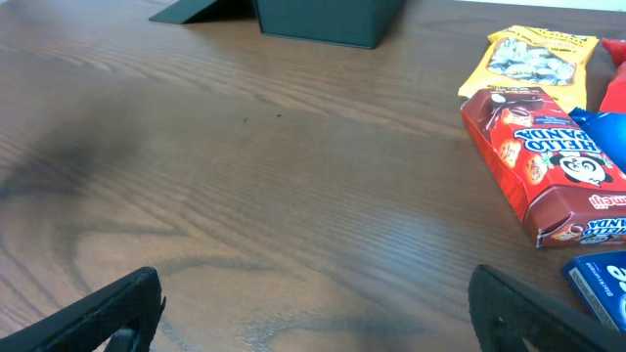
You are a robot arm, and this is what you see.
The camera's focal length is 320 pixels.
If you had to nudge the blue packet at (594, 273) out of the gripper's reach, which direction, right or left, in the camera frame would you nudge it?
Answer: right
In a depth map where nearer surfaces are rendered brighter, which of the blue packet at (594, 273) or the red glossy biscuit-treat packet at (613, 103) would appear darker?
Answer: the red glossy biscuit-treat packet
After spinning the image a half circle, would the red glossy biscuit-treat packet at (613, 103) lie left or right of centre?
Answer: left
